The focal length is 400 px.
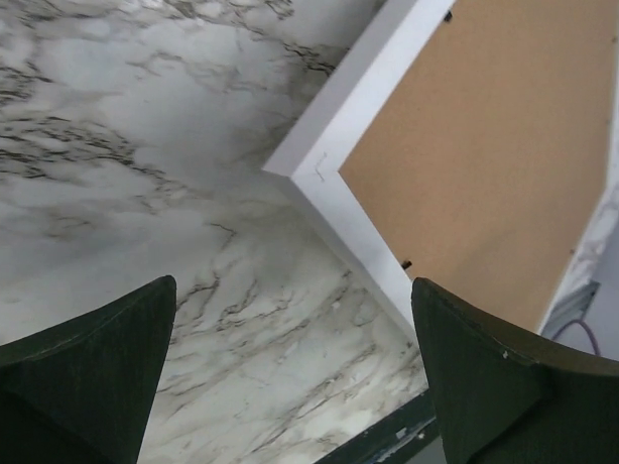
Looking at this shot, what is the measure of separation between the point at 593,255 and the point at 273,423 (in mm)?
633

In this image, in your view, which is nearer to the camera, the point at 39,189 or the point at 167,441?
the point at 39,189

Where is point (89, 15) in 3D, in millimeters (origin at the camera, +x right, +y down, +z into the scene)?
(-73, -71, 130)

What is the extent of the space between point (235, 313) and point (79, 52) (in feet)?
0.469

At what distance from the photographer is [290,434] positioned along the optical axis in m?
0.309

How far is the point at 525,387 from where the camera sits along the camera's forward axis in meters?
0.070

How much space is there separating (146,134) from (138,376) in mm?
91

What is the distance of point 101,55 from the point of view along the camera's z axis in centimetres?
13.6

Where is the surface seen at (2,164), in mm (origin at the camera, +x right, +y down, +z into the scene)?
(-103, -22, 132)

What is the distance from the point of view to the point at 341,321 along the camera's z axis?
28.7 centimetres

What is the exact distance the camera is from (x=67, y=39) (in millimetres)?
129

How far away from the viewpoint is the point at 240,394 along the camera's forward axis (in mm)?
253

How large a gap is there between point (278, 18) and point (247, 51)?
20 millimetres

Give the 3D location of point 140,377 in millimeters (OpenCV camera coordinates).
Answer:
(-50, 43, 117)

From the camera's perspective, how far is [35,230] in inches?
5.72

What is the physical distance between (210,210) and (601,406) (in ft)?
0.533

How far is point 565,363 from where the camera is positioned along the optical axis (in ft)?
0.227

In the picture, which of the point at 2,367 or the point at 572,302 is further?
the point at 572,302

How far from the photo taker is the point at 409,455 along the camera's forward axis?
1.621 ft

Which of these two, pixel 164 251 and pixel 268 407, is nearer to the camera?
pixel 164 251

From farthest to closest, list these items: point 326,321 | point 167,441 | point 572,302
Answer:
point 572,302 → point 326,321 → point 167,441

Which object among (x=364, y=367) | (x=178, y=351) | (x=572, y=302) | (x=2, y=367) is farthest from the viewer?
(x=572, y=302)

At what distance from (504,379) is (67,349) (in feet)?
0.296
